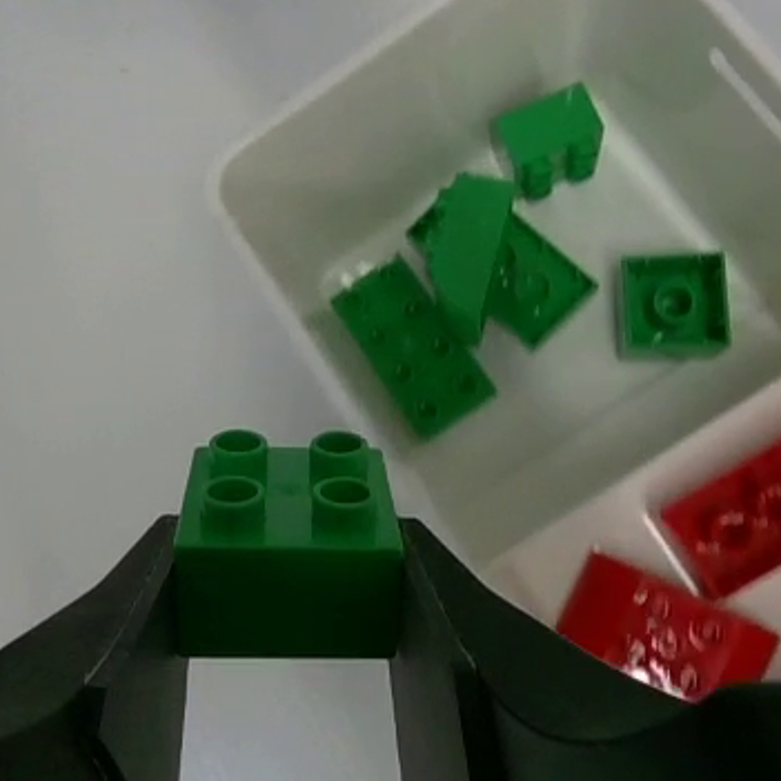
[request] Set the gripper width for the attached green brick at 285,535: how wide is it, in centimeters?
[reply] Roughly 3.1 centimeters.
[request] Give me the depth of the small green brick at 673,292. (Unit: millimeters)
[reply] Roughly 287 millimeters.
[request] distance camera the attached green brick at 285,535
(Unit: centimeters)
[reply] Its depth is about 12.1 centimeters.
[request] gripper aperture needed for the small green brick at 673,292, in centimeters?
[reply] Roughly 3.4 centimeters.
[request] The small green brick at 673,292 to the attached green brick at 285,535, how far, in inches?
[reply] Just about 8.4 inches.
